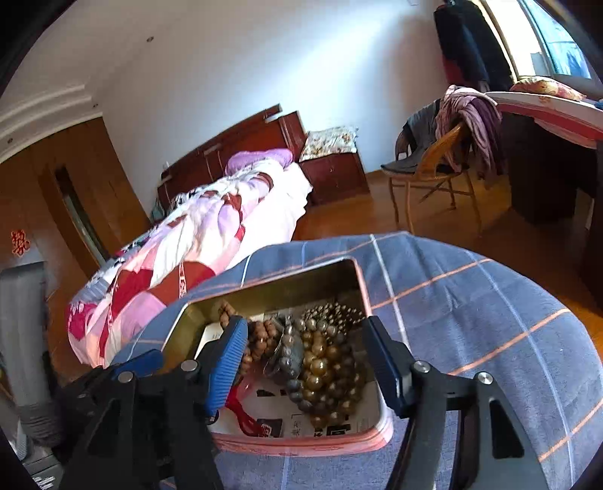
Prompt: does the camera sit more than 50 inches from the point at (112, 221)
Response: Yes.

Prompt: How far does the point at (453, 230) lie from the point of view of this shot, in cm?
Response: 109.8 centimetres.

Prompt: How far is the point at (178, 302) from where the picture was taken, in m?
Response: 0.325 metres.

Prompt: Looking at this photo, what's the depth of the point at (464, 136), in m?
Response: 0.643 metres.

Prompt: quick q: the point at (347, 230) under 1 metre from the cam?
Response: No.

